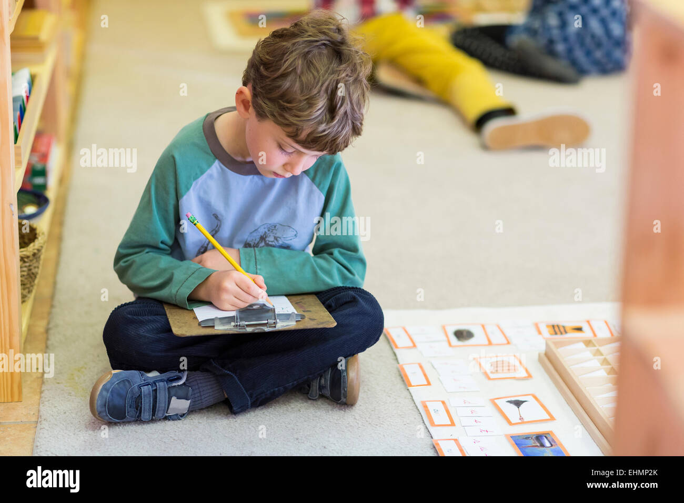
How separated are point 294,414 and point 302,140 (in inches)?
16.7

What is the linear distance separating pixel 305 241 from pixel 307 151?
24 cm

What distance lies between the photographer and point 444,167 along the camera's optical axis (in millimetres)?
2240

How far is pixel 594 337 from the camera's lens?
4.63 feet

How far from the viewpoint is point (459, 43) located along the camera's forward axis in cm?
303

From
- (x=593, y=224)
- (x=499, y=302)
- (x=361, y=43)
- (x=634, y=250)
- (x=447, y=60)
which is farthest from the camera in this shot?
(x=447, y=60)

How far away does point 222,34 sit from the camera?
3260 mm

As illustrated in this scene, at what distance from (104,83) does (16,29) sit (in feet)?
3.08

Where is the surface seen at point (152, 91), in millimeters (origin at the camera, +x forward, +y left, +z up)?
(2662, 629, 531)

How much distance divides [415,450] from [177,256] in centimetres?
49

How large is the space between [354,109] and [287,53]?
0.39ft

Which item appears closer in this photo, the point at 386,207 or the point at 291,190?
the point at 291,190

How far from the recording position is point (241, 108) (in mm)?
1159

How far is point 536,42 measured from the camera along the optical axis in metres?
2.90

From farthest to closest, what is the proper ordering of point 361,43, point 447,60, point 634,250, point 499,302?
point 447,60 > point 499,302 > point 361,43 > point 634,250

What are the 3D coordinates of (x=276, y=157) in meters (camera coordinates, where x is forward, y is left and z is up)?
(1.13, 0.09, 0.13)

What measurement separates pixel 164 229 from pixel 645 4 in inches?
31.3

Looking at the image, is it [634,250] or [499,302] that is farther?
[499,302]

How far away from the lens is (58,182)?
2010 mm

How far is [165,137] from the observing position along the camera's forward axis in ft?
7.58

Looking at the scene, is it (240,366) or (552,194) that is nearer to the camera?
(240,366)

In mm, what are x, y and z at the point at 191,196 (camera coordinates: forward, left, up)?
(1222, 229, 84)

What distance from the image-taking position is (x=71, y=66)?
2598 mm
